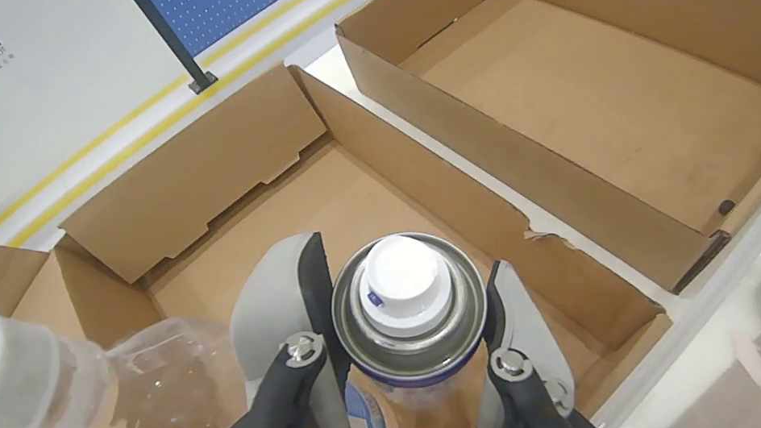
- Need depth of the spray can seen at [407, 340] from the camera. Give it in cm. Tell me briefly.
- 10.5 centimeters, roughly.
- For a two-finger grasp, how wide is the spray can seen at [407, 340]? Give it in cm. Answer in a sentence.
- I'd say 4.4 centimeters.
